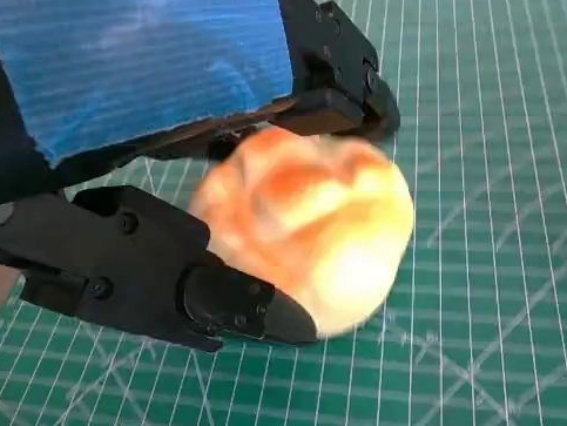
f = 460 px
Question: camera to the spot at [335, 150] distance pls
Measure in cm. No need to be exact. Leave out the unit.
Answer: 15

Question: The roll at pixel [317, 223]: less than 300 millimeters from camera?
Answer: yes

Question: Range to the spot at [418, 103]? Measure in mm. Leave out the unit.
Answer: 226

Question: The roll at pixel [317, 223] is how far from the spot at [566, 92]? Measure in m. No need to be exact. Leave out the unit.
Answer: 0.16

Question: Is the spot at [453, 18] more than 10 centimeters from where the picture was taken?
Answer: yes

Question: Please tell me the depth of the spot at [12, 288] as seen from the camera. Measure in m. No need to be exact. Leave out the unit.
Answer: 0.20

